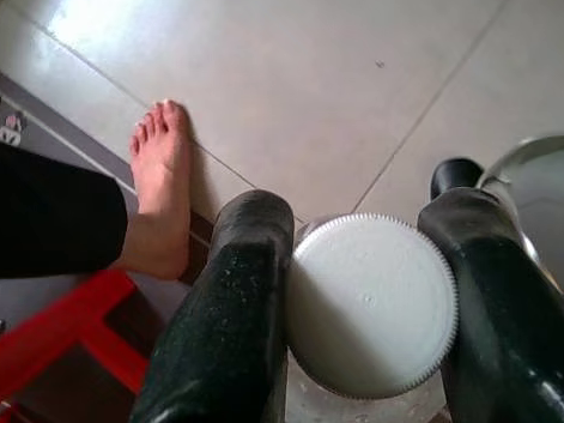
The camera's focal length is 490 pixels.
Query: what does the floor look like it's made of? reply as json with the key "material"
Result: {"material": "tile"}
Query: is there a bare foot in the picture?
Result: yes, on the left
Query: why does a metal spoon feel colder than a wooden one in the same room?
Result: metal conducts heat away from your hand faster than wood does.
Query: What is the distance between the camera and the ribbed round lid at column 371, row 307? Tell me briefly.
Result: Somewhere near 2.8in.
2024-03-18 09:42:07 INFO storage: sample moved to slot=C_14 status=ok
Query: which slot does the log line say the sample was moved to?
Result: C_14
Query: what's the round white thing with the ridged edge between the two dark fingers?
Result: a lid
